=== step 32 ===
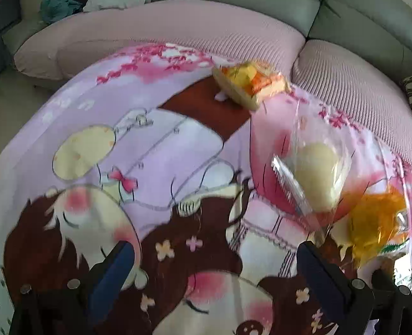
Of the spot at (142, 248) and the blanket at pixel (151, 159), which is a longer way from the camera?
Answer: The blanket at pixel (151, 159)
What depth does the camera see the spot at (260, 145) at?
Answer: ~17.2 centimeters
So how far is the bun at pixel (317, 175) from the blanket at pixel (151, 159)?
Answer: ~12.5 centimeters
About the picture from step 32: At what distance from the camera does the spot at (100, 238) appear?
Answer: ~12.0 centimeters
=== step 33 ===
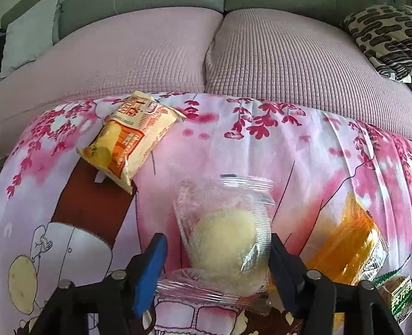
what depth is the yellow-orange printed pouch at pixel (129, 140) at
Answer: ~14.0 centimeters
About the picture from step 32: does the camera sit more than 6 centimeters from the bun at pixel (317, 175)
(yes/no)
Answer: Yes
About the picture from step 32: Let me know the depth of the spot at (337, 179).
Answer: ~12.0 centimeters
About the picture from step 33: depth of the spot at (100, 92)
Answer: ~27.1 centimeters
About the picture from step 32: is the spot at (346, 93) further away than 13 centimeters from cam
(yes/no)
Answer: Yes
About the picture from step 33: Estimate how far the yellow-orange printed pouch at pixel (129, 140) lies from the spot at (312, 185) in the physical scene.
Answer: ~15.9 centimeters
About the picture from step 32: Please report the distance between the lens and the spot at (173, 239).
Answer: ~12.6 centimeters
